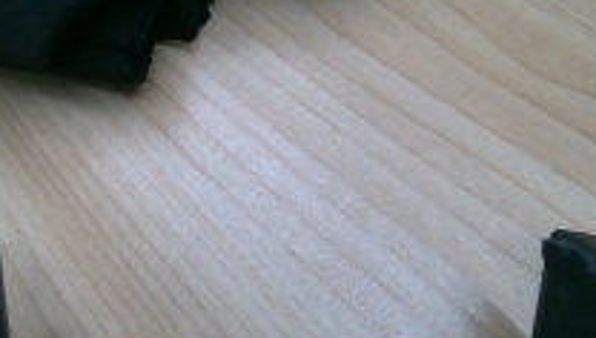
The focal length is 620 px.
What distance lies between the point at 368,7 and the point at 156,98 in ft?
0.176

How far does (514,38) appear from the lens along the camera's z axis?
0.147m

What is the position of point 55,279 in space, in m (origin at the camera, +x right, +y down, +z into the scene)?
(-0.042, 0.019, 0.103)

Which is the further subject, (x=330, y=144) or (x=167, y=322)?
(x=330, y=144)

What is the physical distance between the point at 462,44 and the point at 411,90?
0.061 feet

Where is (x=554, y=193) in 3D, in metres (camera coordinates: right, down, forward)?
(0.049, 0.005, 0.127)

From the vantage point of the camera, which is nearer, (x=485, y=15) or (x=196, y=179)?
(x=196, y=179)

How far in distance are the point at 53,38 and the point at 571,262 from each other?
0.096 metres

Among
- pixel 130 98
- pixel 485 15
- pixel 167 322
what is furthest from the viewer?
pixel 485 15

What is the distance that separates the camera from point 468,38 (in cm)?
14.6

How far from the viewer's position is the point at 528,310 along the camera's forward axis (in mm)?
113

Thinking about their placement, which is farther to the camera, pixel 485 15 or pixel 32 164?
pixel 485 15

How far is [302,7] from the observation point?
14.5 cm

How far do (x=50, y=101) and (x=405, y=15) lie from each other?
80 millimetres

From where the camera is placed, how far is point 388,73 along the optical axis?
138mm

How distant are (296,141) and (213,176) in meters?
0.018

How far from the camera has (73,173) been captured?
0.114 m

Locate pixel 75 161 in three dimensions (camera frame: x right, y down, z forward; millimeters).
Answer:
(-43, -1, 116)

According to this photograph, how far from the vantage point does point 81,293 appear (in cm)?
10.2

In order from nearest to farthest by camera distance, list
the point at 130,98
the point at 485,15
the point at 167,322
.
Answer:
the point at 167,322, the point at 130,98, the point at 485,15

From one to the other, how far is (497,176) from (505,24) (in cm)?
4.1

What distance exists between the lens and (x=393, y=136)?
0.129 metres

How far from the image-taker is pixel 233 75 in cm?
13.2
